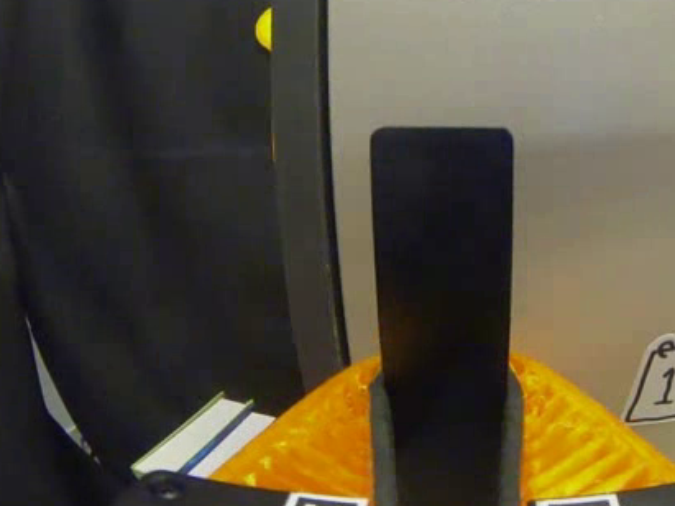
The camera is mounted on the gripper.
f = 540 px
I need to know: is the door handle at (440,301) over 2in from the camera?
Yes
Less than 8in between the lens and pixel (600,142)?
Yes
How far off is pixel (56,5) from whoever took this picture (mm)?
717mm
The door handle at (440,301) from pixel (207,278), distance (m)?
0.66m
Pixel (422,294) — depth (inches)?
4in
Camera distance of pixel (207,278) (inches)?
29in
